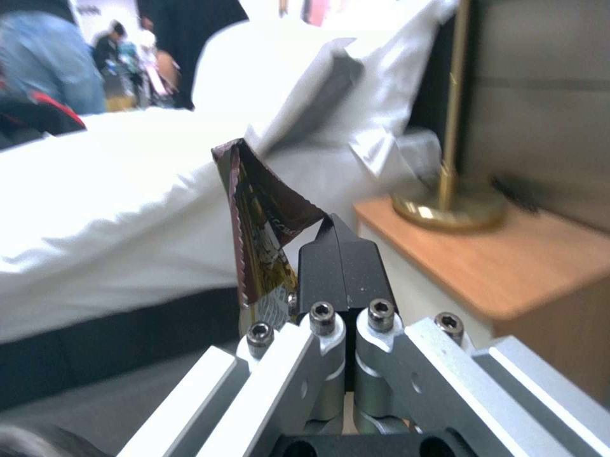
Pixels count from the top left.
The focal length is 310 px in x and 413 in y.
the surface at (155, 184) → the surface at (366, 76) length:
53.1 cm
the surface at (140, 220) → the surface at (77, 238) length:
10.1 cm
the surface at (192, 347) → the surface at (208, 139) length:
41.6 cm
the surface at (155, 184) depth:
55.6 cm
